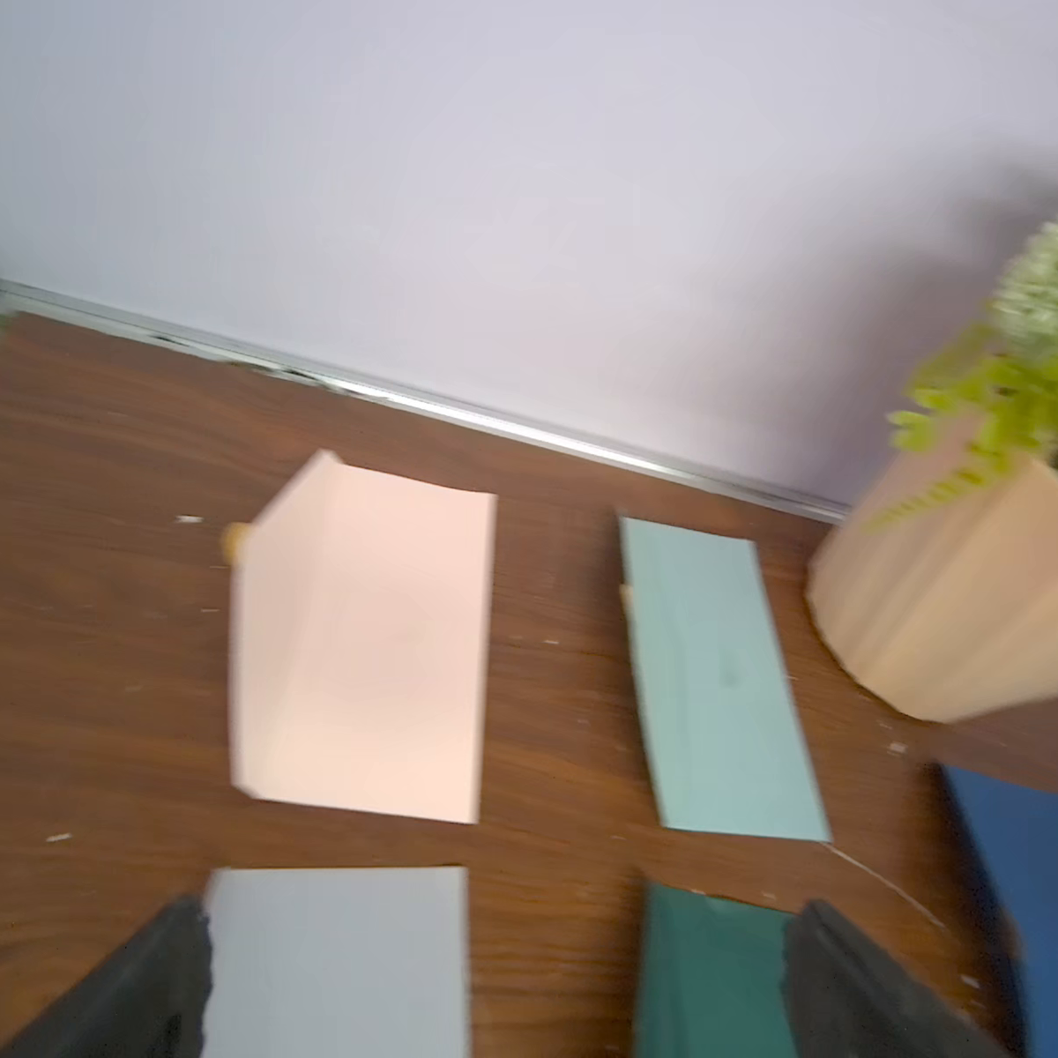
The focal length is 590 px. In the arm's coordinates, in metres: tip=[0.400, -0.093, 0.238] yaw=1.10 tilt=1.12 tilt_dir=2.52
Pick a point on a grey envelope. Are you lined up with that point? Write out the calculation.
Grey envelope: at (336, 962)
Spot straight below the gripper: (351, 990)
Error right in the picture ≈ -0.008 m
Error up in the picture ≈ 0.009 m
Picture right, in the arm's axes = (cos(yaw), sin(yaw)) = (cos(1.10), sin(1.10)) = (0.454, 0.891)
Picture up, in the arm's axes = (-sin(yaw), cos(yaw)) = (-0.891, 0.454)
Move = error right * picture right + error up * picture up = -0.008 * (0.454, 0.891) + 0.009 * (-0.891, 0.454) = (-0.012, -0.003) m
New position = tip + move = (0.400, -0.093) + (-0.012, -0.003) = (0.388, -0.096) m
Length of the move = sqrt((-0.012)^2 + (-0.003)^2) = 0.012 m
Lined up (within 0.02 m)? 0.012 < 0.02, so yes
